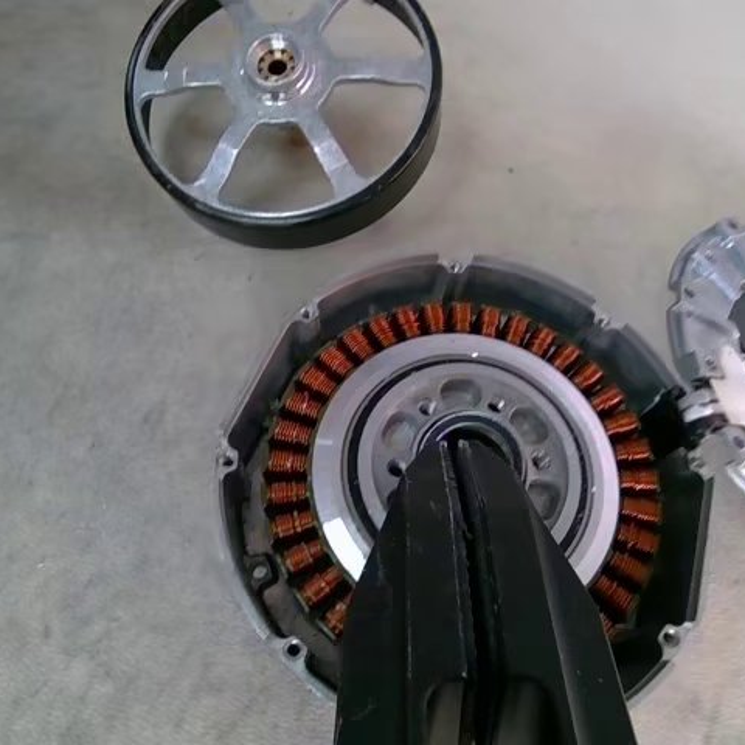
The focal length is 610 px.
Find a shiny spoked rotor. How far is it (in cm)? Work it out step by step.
Pixel: (280, 70)
Opposite edges: (129, 123), (436, 123)
Apparent size = 436 - 129 = 307 px
Actual size ≈ 7.7 cm
Depth = focal length · actual size / apparent size = 610 · 7.7 / 307 = 15.3 cm
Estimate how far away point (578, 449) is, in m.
0.117
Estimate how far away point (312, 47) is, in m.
0.154
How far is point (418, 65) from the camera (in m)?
0.155
